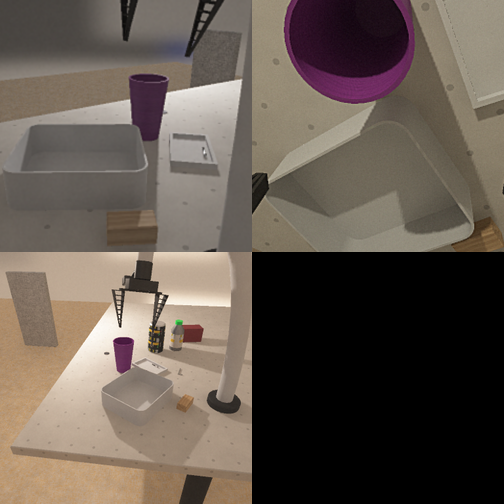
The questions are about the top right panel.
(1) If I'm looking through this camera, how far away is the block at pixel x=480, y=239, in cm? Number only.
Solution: 34.5
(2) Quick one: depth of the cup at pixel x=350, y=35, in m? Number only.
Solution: 0.250
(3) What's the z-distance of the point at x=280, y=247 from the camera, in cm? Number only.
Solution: 44.9
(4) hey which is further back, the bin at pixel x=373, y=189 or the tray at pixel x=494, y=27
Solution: bin
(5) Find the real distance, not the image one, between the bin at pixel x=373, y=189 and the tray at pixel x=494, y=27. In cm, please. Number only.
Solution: 21.5
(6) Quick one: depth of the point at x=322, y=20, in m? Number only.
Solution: 0.210
